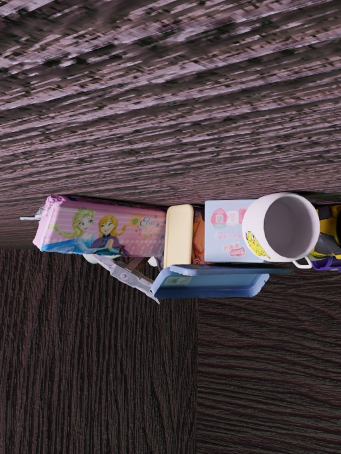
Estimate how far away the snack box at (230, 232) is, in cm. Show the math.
Edge pixels: (234, 199), (234, 263)
Actual size ≈ 9.8 cm
Size in pixels = 263 - 199 = 64 px
Focal length ≈ 580 px
Distance = focal length × actual size / size in pixels = 580 × 9.8 / 64 = 88.8 cm
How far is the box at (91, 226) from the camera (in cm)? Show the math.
Edge pixels: (37, 222), (164, 231)
Actual size ≈ 20.2 cm
Size in pixels = √((164 - 37)² + (231 - 222)²) = 127 px
Distance = focal length × actual size / size in pixels = 580 × 20.2 / 127 = 92.3 cm
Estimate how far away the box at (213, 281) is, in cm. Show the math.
Edge pixels: (157, 274), (291, 272)
Actual size ≈ 20.9 cm
Size in pixels = √((291 - 157)² + (274 - 272)²) = 134 px
Distance = focal length × actual size / size in pixels = 580 × 20.9 / 134 = 90.5 cm
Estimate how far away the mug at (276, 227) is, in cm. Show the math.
Edge pixels: (241, 227), (320, 227)
Actual size ≈ 10.8 cm
Size in pixels = 320 - 241 = 79 px
Distance = focal length × actual size / size in pixels = 580 × 10.8 / 79 = 79.3 cm
